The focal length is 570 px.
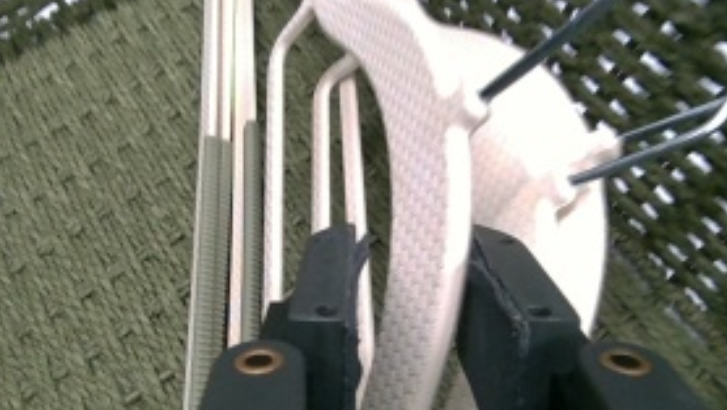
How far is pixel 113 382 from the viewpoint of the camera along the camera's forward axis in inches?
7.68

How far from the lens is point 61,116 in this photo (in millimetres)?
248

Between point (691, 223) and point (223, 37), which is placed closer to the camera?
point (691, 223)

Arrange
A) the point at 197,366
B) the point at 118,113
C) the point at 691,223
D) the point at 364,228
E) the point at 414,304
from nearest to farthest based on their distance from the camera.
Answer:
the point at 414,304, the point at 691,223, the point at 197,366, the point at 364,228, the point at 118,113

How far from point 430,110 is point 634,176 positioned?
0.12m

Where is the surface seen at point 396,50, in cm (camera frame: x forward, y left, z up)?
(10.7, -0.6, 2.8)

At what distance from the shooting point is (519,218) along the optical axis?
0.11 metres

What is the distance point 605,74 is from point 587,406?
13.1cm

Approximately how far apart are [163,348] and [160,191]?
0.213 ft

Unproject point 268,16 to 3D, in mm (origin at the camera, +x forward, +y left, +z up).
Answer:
(270, 45, 88)

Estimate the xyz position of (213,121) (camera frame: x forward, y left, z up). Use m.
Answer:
(0.241, 0.064, 0.035)

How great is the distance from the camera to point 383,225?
0.714ft

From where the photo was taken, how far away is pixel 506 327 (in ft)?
0.25

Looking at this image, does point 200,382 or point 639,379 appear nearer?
point 639,379

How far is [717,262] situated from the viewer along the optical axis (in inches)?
6.92

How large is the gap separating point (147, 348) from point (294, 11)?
0.16 metres

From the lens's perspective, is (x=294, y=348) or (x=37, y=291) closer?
(x=294, y=348)

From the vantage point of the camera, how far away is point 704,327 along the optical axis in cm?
19.4

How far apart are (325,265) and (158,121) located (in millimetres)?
180

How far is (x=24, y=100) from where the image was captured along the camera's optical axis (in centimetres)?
25.3

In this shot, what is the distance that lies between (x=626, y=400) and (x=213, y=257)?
0.577 ft

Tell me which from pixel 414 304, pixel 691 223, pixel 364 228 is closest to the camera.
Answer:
pixel 414 304

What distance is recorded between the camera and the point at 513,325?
75 millimetres
